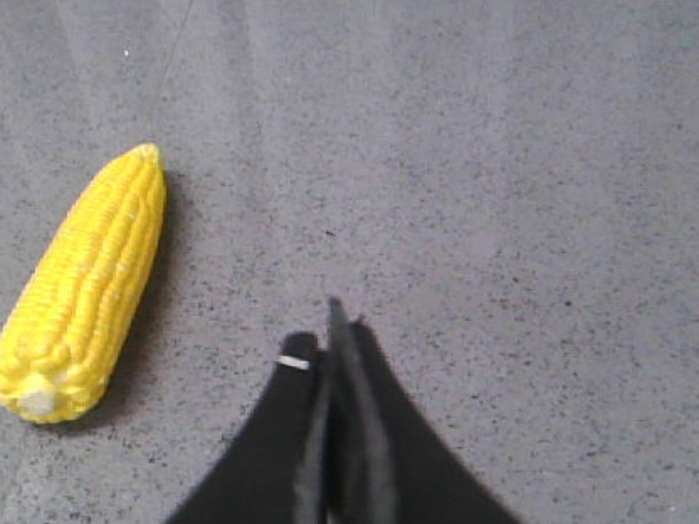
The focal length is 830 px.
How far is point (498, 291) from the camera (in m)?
0.402
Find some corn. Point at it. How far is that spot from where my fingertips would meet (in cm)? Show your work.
Where the fingertips would meet: pixel (338, 393), depth ≈ 11.7 cm
Corn: pixel (66, 328), depth ≈ 33.4 cm
Forward = object depth - fingertip depth = 33.4 - 11.7 = 21.7 cm
Right of the fingertips ≈ -10.4 cm
Down from the fingertips ≈ 3.3 cm
Total distance = √(forward² + right² + down²) = √(21.7² + (-10.4)² + 3.3²) = 24.3 cm
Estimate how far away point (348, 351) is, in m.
0.104
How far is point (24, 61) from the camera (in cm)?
62.5
